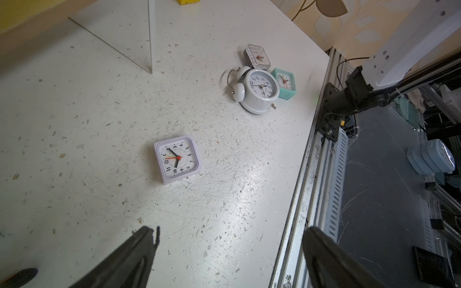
If the lilac square clock located at (177, 159) were slid straight toward the round bell clock located at (260, 91), would it move right or left across the image?
[A] right
[B] left
Answer: A
Using column numbers that increase to the right, is the column of the lilac square clock located at (177, 159) the smaller number compared with the round bell clock located at (260, 91)?
[A] no
[B] yes
Answer: B
